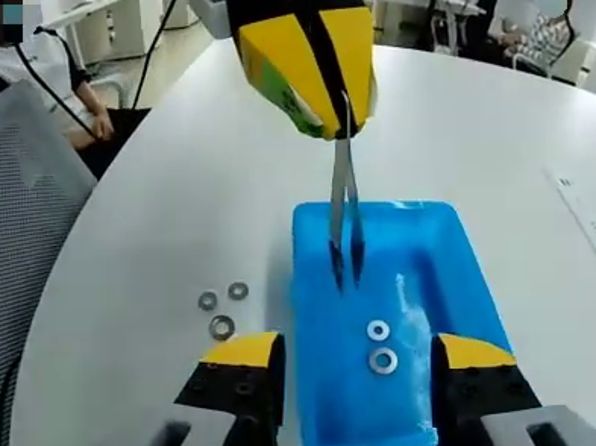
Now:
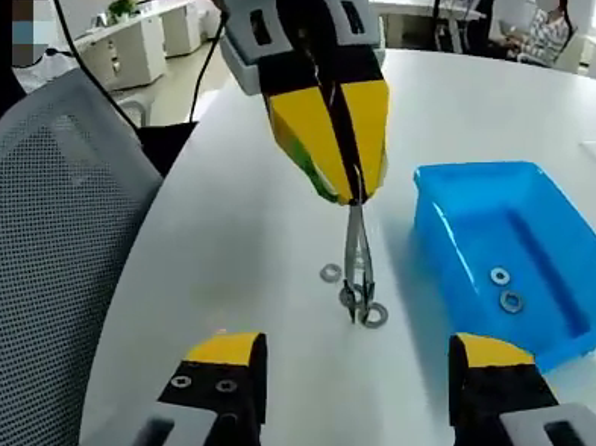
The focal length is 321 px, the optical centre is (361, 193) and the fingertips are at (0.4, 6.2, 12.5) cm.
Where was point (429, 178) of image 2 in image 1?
[308, 217]
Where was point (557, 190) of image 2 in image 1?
[465, 237]
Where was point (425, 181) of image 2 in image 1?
[300, 223]
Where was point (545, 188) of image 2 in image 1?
[454, 234]
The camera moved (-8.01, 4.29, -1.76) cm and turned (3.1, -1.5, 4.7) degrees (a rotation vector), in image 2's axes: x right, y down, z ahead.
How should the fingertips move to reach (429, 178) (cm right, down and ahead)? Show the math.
Same point in image 1: (308, 217)
Lens distortion: small
Corrected for the turn = (308, 217) rotated by (-3.1, 1.5, -4.7) degrees = (319, 238)
Disparity in x = 319 − 429 = -110 px
Pixels from centre = 319 − 361 = -42 px
Depth = (focal length × move right − pixels from centre × move ahead) ÷ disparity = (321 × (-8.01) − (-42) × (-1.76)) ÷ (-110) = (-2571.21 − 73.92) ÷ (-110) = -2645.13 ÷ (-110) = 24.0 cm
Right of the camera = (x − centre x) × depth ÷ focal length = (429 − 361) × 24.0 ÷ 321 = 5.1 cm
Down from the camera = (y − centre y) × depth ÷ focal length = (178 − 193) × 24.0 ÷ 321 = -1.1 cm
From the fingertips = (right, down, depth) − fingertips = (5.1, -1.1, 24.0) − (0.4, 6.2, 12.5) = (4.7, -7.3, 11.5) cm
Would closing now pinch that exact spot? no
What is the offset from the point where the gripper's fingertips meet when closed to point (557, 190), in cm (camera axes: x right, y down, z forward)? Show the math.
Same point in image 1: (465, 237)
Lens distortion: too large to triangulate
Depth ≈ 23.1 cm
Right of the camera ≈ 16.2 cm
Down from the camera ≈ -0.2 cm
From the fingertips = (right, down, depth) − fingertips = (16.2, -0.2, 23.1) − (0.4, 6.2, 12.5) = (15.8, -6.4, 10.6) cm
Would closing now pinch that exact spot? no
